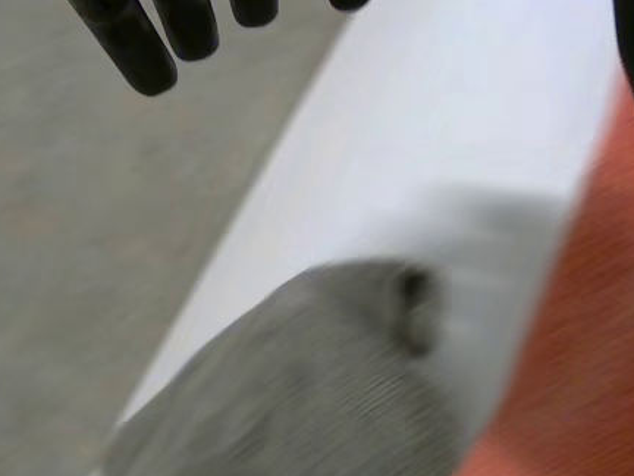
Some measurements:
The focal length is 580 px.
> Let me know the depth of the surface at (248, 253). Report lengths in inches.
approximately 18.3 in
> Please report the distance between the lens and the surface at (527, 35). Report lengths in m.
approximately 0.347 m
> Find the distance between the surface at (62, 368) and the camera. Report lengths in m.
approximately 0.546 m
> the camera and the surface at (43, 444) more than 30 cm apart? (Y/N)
Y
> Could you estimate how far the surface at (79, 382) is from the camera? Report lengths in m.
approximately 0.555 m
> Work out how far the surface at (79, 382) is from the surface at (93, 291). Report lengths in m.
approximately 0.087 m
